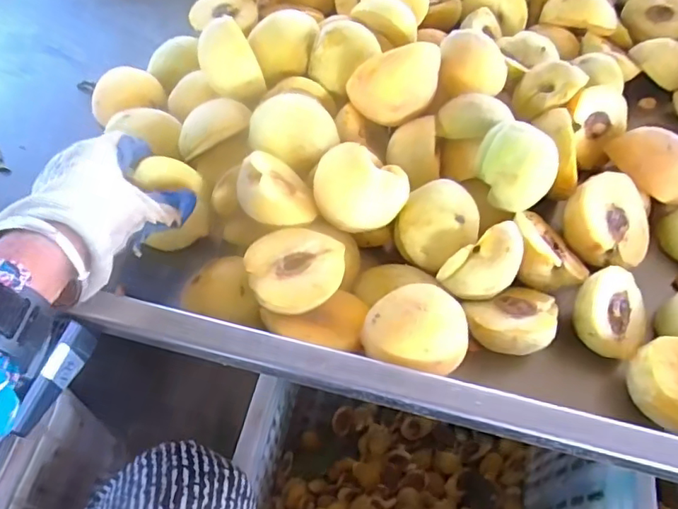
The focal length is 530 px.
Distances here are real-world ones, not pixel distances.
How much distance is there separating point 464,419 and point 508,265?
11.3 cm

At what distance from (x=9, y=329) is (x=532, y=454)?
0.646 meters

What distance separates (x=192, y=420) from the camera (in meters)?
0.734

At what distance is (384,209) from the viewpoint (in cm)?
37.8

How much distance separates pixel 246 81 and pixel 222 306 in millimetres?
191

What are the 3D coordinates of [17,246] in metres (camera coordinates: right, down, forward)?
(-0.172, -0.005, 0.278)

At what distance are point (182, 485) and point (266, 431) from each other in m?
0.178

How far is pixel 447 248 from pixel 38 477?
0.432 meters

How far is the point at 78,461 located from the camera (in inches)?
22.32

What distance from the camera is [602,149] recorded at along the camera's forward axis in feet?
1.646

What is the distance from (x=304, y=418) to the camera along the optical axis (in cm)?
74.5

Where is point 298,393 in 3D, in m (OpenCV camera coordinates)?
(-0.057, 0.195, 0.744)

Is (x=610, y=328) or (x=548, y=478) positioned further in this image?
(x=548, y=478)

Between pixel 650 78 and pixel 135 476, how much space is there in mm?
604

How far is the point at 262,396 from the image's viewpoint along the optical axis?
484 mm

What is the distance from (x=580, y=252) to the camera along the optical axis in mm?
424

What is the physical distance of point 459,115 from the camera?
1.400 feet

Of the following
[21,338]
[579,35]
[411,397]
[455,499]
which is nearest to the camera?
[21,338]

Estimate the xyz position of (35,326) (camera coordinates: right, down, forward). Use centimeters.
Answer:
(-15.6, 3.7, 26.7)

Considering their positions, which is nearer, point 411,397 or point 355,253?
point 411,397

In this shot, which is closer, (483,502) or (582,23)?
(582,23)

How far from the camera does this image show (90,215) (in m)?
0.306

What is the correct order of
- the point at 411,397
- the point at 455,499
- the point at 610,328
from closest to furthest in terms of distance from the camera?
the point at 411,397
the point at 610,328
the point at 455,499
